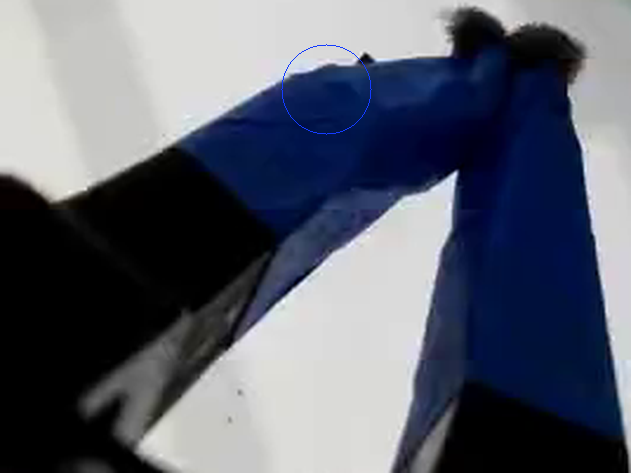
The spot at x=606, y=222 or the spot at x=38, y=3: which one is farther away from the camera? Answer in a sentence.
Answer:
It would be the spot at x=38, y=3.
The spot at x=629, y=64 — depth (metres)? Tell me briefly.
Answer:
About 0.204 m.
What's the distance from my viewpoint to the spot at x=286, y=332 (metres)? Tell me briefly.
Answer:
Looks like 0.282 m.
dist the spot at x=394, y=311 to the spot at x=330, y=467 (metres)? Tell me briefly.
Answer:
Just about 0.051 m.
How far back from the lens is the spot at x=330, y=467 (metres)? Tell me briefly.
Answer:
Around 0.290 m.
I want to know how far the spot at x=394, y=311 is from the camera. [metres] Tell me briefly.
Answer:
Estimated at 0.259 m.
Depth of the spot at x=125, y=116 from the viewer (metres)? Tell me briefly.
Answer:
Looks like 0.289 m.
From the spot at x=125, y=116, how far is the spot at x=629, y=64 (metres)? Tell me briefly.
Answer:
Approximately 0.134 m.
